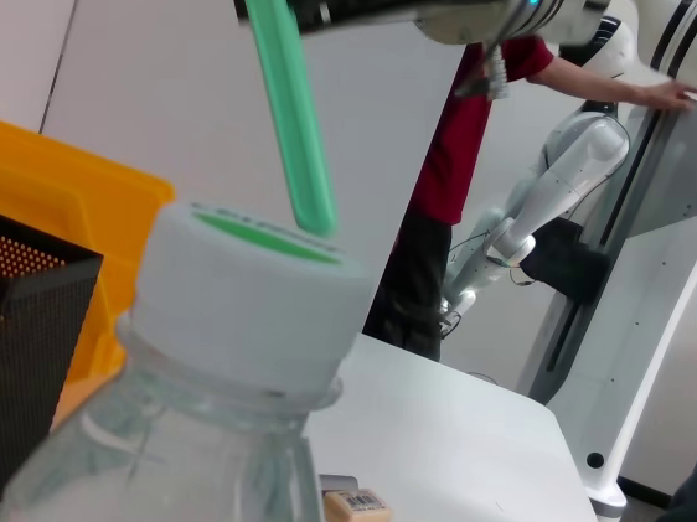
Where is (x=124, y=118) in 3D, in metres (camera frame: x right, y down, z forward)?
(-0.244, -0.156, 0.826)

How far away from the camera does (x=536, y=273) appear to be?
6.616ft

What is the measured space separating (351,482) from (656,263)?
1.75 meters

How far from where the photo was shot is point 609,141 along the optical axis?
6.060 feet

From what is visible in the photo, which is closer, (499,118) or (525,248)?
(525,248)

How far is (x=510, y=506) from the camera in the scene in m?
0.49

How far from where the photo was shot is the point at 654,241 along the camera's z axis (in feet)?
6.45

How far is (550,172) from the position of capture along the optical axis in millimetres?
1902

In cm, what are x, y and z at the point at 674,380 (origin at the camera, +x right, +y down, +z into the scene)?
(121.5, 44.6, 286.6)

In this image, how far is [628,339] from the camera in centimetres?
199.8

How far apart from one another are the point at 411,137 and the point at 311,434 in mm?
409

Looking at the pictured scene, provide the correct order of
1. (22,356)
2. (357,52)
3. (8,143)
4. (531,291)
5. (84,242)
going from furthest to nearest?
(531,291) → (357,52) → (8,143) → (84,242) → (22,356)

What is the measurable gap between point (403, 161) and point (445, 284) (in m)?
1.24

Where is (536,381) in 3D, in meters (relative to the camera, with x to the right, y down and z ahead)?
(0.515, 0.331, 2.089)

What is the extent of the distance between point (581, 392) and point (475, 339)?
587 millimetres

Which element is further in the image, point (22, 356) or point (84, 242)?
point (84, 242)

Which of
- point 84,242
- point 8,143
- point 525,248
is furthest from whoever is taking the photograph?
point 525,248

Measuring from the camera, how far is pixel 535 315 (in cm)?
255.6

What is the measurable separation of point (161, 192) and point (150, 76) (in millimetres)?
359

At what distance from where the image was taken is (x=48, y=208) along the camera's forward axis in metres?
0.38

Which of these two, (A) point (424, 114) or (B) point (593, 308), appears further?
(B) point (593, 308)

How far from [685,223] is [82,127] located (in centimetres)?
160.3

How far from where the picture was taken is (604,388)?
79.72 inches
